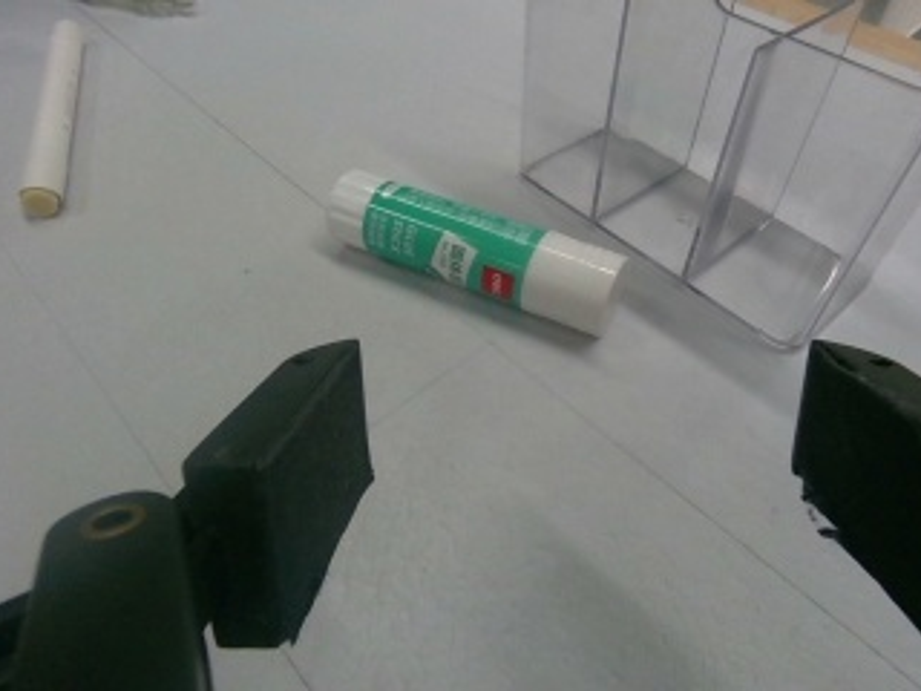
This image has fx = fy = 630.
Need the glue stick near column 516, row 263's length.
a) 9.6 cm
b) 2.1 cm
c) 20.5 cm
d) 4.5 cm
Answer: a
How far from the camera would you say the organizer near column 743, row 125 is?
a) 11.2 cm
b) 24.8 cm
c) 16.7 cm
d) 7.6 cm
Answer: c
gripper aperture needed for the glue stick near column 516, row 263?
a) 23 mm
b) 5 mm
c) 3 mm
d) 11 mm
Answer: a
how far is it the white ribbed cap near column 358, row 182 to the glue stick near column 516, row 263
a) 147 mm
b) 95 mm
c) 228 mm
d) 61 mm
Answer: d
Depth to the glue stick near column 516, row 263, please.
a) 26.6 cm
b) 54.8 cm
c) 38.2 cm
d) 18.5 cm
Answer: d
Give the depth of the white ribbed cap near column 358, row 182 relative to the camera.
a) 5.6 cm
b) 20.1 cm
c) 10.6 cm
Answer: b
